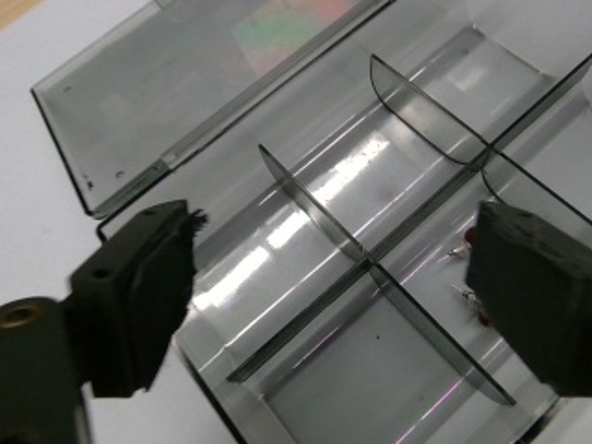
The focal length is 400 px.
Prompt: Estimate how far the spot at pixel column 58, row 293 lies from the spot at pixel column 263, row 134 in the physical scene.
Response: around 11.2 cm

Prompt: How far does the camera sit from the spot at pixel column 265, row 197?
Response: around 17.2 cm

Prompt: Which is closest to the camera between the spot at pixel column 283, row 356 and the spot at pixel column 58, row 293?
Response: the spot at pixel column 283, row 356

Prompt: how far away is the spot at pixel column 263, row 134 from the camera in this shot
Response: around 18.3 cm

